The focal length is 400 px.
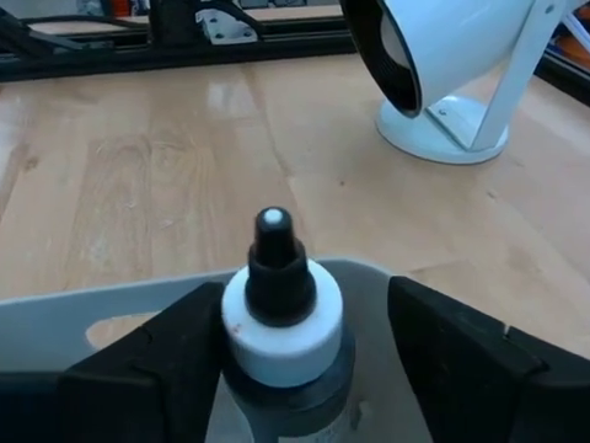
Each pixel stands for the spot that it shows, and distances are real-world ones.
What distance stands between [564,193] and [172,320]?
0.30 m

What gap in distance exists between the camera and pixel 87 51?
1.249 ft

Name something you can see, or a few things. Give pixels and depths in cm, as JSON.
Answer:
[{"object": "white-capped bottle", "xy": [279, 307], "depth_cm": 8.2}]

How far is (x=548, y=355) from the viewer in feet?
0.22

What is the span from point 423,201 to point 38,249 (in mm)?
243

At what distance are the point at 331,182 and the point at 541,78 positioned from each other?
29.5 cm

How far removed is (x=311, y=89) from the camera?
38.4 cm

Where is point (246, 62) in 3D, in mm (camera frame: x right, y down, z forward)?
(-53, -170, 424)

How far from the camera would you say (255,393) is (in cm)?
8.8

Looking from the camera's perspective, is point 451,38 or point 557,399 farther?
point 451,38

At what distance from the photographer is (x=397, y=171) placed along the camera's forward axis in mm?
295

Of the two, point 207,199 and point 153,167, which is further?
point 153,167

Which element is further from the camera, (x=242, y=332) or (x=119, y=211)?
(x=119, y=211)

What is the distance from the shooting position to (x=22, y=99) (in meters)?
0.35

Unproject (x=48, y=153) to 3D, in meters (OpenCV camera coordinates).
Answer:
(-0.189, -0.052, 0.292)

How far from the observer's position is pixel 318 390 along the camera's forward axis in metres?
0.09

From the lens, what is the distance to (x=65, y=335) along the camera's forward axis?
0.12m

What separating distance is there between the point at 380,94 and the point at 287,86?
89 millimetres
